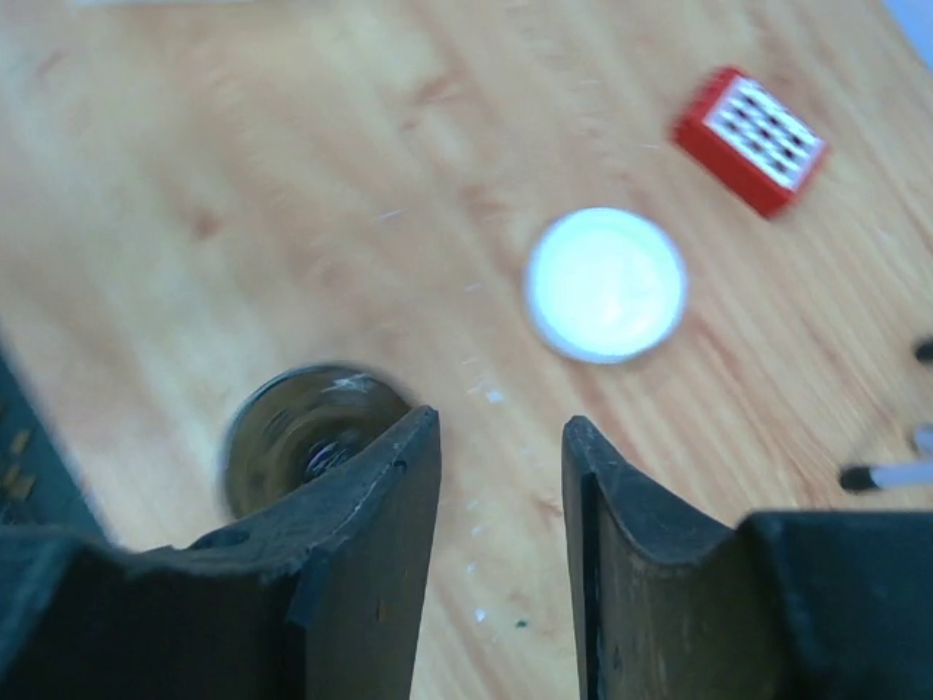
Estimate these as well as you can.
The gap between the jaw tips and the white lid is about 0.249 m.
